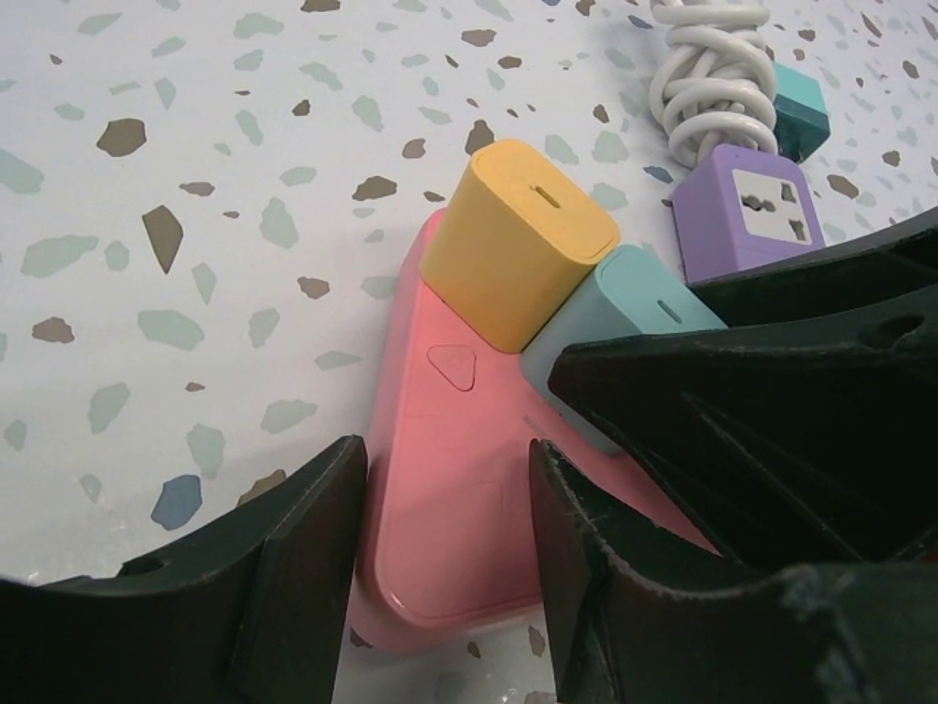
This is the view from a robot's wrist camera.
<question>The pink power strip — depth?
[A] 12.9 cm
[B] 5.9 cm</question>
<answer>[A] 12.9 cm</answer>
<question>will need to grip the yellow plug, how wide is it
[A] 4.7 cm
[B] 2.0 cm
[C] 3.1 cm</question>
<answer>[A] 4.7 cm</answer>
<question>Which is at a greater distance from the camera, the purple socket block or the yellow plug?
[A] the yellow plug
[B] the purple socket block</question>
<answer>[B] the purple socket block</answer>
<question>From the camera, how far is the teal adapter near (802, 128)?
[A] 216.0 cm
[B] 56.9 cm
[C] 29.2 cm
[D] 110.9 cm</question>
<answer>[C] 29.2 cm</answer>
